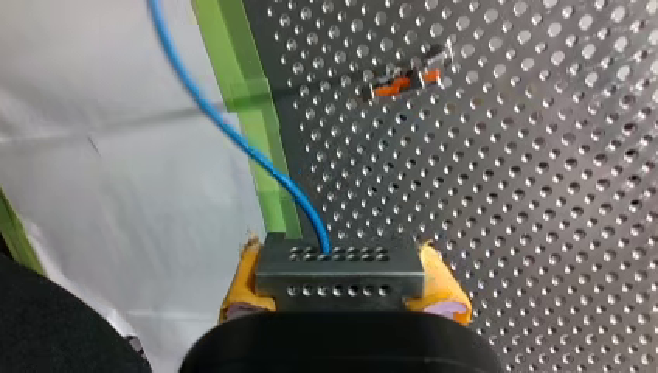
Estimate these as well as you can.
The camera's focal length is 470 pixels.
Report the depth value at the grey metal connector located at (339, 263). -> 114 mm
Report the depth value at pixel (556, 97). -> 346 mm
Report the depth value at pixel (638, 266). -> 369 mm
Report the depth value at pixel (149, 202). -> 532 mm
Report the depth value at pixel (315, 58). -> 397 mm
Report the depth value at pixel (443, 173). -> 395 mm
